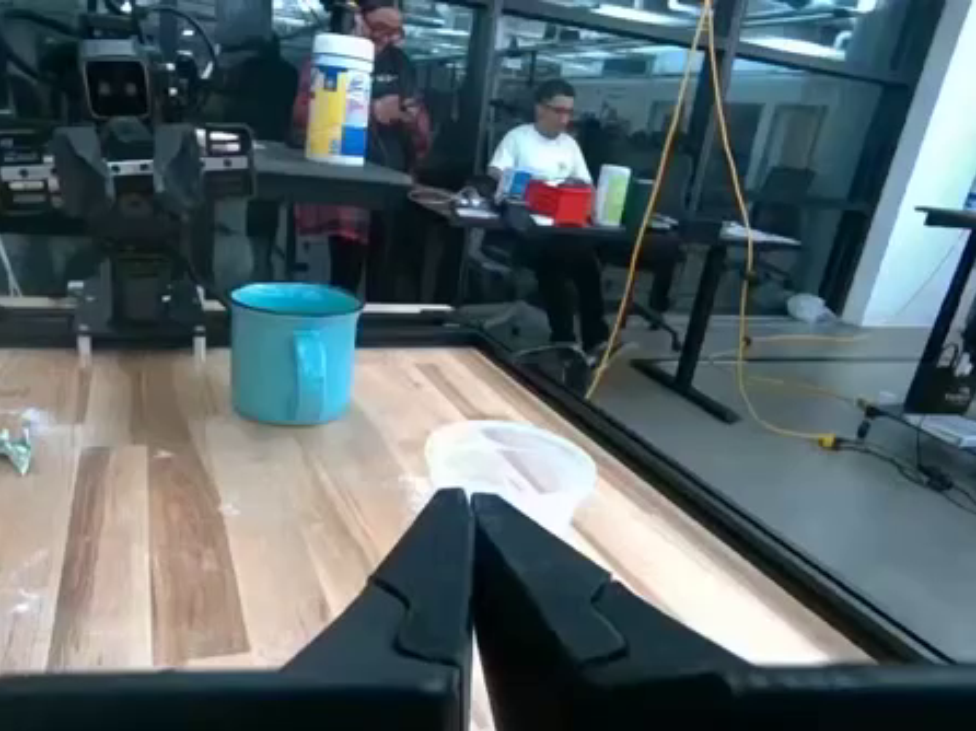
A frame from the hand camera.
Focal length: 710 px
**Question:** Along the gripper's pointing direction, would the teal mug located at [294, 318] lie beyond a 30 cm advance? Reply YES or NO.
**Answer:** YES.

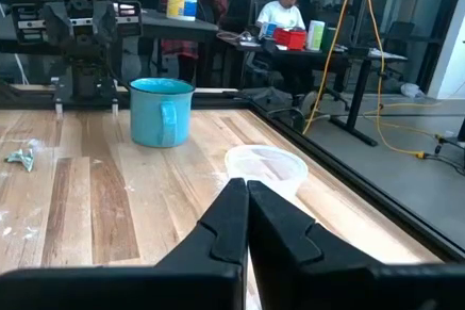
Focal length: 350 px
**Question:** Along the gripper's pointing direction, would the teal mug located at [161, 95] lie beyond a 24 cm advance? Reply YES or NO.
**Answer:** YES.

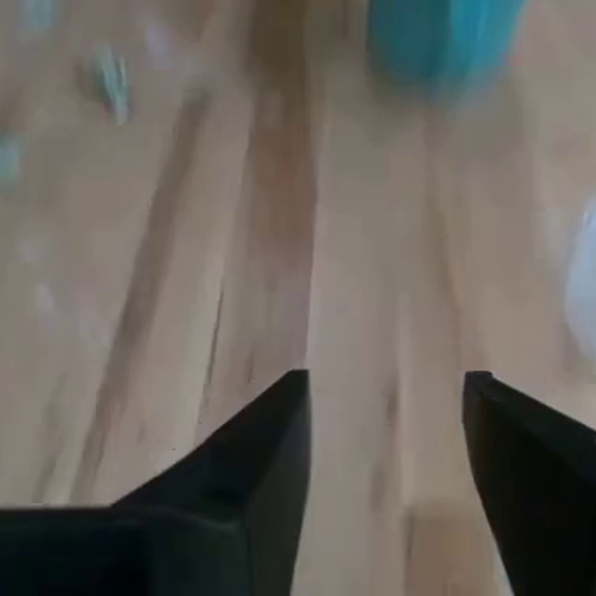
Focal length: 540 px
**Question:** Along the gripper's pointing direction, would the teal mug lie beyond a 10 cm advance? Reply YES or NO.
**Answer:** YES.

